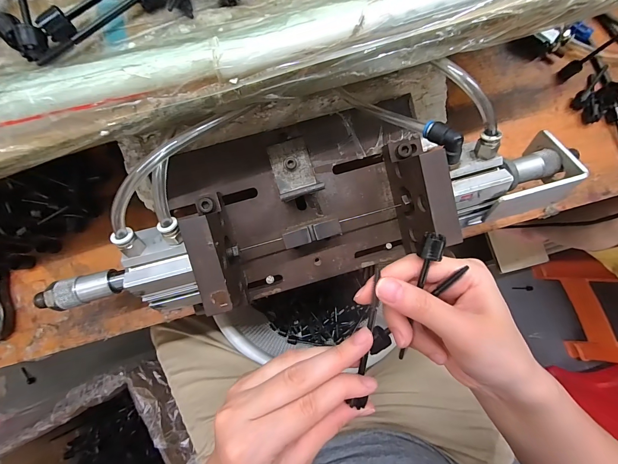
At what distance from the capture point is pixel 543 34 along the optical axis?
0.324m

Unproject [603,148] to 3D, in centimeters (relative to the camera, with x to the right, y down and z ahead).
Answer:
(32.8, -9.3, 32.8)

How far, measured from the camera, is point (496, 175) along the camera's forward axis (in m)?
0.227

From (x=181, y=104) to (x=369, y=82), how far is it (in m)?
0.182

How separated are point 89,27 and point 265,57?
0.118 m

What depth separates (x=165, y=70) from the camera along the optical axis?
16.8cm

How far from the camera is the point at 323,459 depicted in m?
0.334

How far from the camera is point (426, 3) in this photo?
18.1 centimetres

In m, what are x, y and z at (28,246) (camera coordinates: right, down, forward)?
(-0.284, 0.015, 0.298)

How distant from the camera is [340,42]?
0.180 meters

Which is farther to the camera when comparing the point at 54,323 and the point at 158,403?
the point at 158,403

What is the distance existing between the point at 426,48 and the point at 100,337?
0.376 meters

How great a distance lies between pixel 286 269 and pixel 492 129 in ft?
0.663

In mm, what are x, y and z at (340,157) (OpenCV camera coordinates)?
(29, -69, 273)

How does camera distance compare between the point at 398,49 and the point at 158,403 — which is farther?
the point at 158,403

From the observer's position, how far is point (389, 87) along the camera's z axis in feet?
0.932

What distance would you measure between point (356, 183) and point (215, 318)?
0.325m

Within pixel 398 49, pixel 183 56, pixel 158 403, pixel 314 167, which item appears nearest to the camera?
pixel 183 56

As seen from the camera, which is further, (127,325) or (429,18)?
(127,325)

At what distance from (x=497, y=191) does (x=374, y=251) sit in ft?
0.380

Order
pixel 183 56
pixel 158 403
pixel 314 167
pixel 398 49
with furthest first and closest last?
1. pixel 158 403
2. pixel 314 167
3. pixel 398 49
4. pixel 183 56

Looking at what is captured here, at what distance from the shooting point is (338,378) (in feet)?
0.580

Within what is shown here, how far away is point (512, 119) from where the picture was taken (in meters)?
0.331
